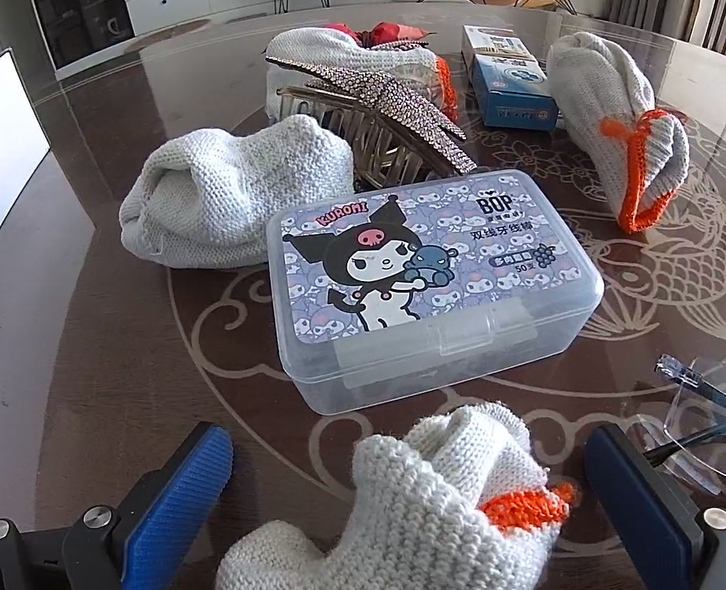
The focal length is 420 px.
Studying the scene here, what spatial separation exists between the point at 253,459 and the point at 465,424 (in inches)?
2.58

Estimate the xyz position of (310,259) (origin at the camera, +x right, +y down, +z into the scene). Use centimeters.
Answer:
(-1.4, -1.0, 11.3)

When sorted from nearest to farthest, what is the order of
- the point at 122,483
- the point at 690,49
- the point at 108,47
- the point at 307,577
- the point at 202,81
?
the point at 307,577 → the point at 122,483 → the point at 202,81 → the point at 690,49 → the point at 108,47

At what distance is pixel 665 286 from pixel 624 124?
0.07 meters

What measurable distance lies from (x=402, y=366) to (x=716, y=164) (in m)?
0.26

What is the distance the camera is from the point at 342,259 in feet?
0.37

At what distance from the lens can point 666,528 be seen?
5.6cm

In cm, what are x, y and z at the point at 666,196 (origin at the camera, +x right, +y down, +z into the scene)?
(13.1, -4.4, 14.4)

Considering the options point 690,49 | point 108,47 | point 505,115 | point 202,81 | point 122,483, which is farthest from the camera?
point 108,47

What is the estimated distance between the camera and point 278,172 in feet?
0.40

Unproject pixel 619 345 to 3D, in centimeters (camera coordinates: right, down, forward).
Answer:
(8.7, 1.7, 12.4)

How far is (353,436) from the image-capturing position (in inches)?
4.53

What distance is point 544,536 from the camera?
0.07 m

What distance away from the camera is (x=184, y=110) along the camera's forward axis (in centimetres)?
25.8

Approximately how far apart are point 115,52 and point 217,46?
2.88 m

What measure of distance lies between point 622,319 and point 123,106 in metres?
0.38

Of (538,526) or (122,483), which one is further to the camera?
(122,483)

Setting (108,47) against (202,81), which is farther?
(108,47)

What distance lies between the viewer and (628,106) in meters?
0.14

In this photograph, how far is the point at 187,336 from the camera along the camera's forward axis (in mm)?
141

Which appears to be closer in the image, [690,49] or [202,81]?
[202,81]

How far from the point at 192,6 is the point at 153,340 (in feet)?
9.53

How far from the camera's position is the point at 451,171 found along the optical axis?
132 millimetres
